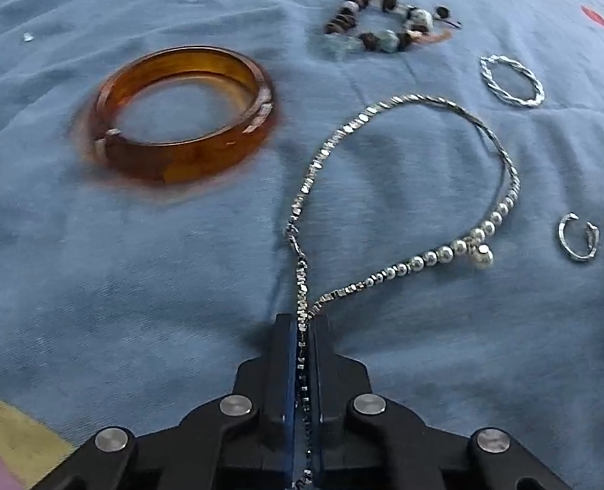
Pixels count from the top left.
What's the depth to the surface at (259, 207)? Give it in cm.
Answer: About 12.9cm
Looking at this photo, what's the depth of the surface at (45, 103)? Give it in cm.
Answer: About 14.1cm
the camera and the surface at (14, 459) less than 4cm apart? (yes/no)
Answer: No
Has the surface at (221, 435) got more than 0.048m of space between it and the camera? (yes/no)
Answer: Yes
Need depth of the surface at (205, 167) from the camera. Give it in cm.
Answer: About 13.2cm
